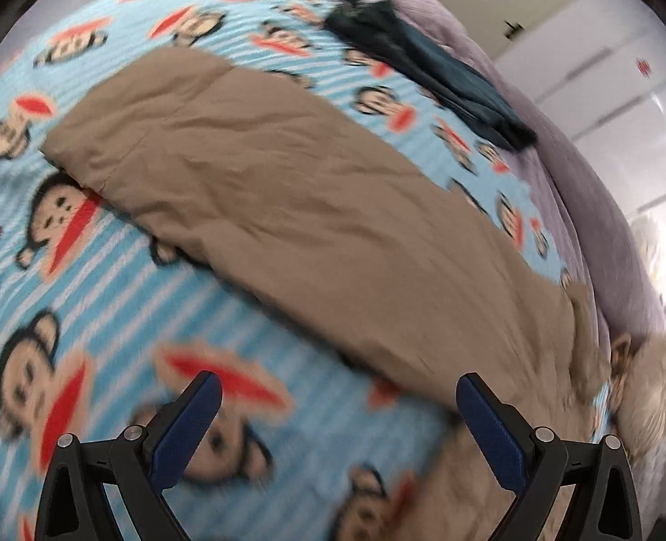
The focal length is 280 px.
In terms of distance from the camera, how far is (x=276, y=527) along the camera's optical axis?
104 mm

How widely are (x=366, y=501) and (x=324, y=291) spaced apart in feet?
0.45

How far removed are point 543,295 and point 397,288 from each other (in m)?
0.21

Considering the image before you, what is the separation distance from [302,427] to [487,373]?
0.458 feet

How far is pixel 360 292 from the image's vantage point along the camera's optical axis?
15.3cm

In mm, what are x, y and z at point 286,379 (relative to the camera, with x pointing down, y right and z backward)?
(57, -25, -139)

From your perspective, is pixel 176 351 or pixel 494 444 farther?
pixel 176 351

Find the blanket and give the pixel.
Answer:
(84, 346)

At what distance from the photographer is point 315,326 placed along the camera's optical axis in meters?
0.14

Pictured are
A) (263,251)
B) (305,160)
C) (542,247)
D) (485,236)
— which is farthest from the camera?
(542,247)

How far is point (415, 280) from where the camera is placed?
16.8 centimetres

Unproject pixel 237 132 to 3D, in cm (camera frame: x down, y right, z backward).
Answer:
(-8.7, -5.9, -15.4)

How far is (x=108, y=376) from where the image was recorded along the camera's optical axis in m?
0.10

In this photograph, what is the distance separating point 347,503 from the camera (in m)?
0.13

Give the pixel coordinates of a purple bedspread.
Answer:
(576, 174)

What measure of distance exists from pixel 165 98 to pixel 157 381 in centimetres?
17.4

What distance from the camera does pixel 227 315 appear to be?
137 millimetres

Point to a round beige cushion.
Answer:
[658, 391]

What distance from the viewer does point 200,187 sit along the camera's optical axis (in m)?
0.14

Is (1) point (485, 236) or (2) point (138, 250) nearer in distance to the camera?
(2) point (138, 250)
